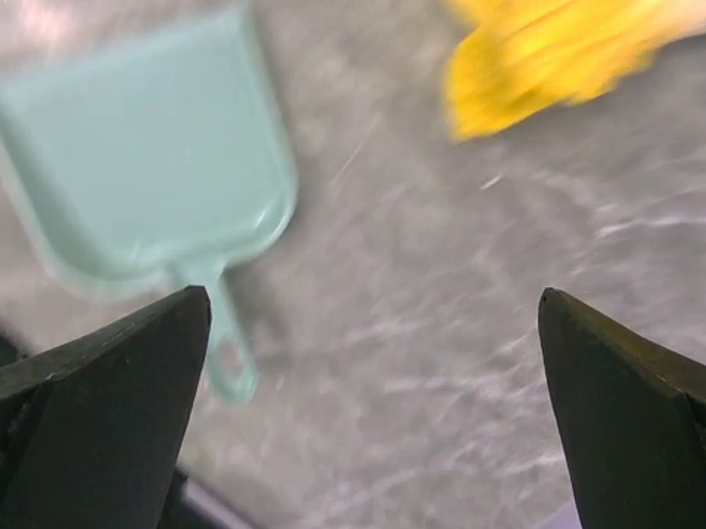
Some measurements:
### The green dustpan at 140,152: still ahead of the fingertips after they advance 0.37 m in the direction they face? True or false?
False.

### The dustpan handle at 232,385 is to the right of the end effector, true? True or false?
False.

### Left or right of the gripper: the green dustpan at 140,152?
left

### After going 0.2 m forward, am I still short of the dustpan handle at 232,385? True or false?
False.

